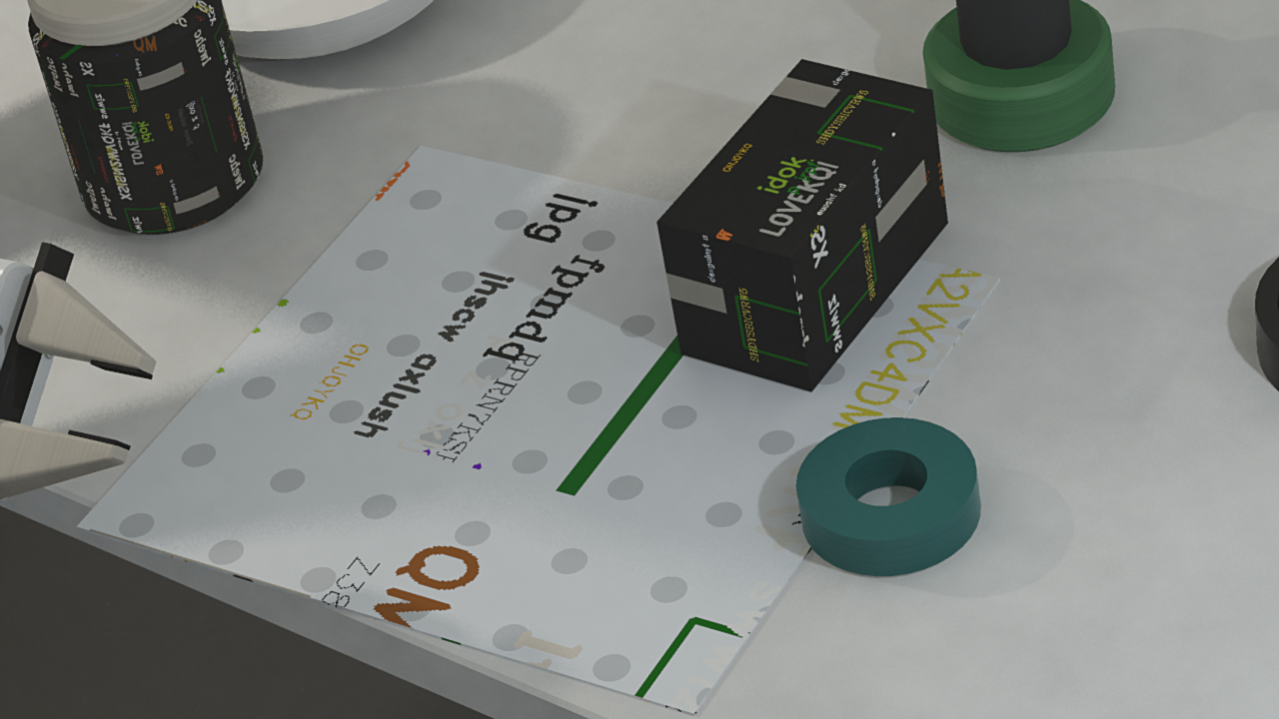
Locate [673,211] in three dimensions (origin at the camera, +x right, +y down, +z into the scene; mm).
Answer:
(14, -60, 1441)

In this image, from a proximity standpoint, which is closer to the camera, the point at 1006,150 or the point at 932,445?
the point at 932,445

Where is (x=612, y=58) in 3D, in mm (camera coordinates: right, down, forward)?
(-13, -140, 1658)

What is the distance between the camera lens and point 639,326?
150.4 cm

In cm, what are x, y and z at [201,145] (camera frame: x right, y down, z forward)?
(-19.3, -9.5, 157.7)

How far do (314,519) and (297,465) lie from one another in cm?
3.5

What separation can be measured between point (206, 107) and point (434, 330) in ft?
0.49

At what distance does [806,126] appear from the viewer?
4.829 feet

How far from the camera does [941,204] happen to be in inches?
59.61

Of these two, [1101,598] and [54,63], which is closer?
[1101,598]

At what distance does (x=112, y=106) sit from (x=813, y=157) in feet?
1.04

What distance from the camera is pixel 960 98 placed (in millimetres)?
1547

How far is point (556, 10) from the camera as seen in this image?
169.5cm

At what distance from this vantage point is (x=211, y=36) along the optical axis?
1.56 meters

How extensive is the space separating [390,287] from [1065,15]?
0.32 m

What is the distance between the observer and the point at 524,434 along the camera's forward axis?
4.794ft

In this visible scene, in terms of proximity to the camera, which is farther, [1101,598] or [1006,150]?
[1006,150]

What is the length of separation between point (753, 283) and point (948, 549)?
141mm

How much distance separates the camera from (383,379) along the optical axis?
150.2cm

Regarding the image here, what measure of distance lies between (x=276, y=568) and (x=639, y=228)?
242mm

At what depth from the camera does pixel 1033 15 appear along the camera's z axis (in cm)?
153.0
